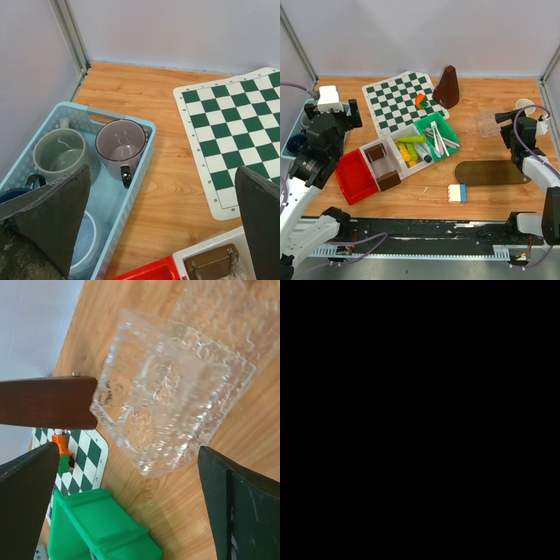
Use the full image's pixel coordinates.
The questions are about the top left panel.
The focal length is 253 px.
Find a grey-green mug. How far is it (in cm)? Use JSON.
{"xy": [59, 154], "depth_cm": 48.4}
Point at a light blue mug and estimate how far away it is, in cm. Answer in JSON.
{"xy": [82, 241], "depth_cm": 42.6}
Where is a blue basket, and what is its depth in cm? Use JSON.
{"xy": [140, 170], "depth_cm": 42.9}
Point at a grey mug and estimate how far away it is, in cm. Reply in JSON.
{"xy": [120, 141], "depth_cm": 49.1}
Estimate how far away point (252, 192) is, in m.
0.12
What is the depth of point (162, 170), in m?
0.51
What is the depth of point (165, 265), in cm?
34.3
